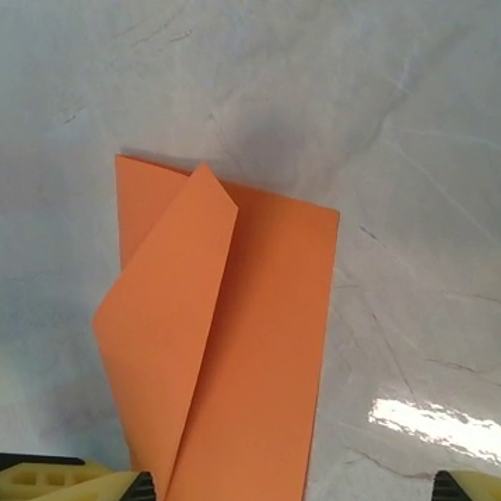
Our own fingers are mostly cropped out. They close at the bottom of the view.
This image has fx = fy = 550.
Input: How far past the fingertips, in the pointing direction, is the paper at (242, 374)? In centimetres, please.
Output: 7.6
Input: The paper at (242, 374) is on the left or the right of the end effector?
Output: left
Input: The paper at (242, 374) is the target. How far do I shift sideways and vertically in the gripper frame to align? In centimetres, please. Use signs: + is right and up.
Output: [-1.5, -2.7]
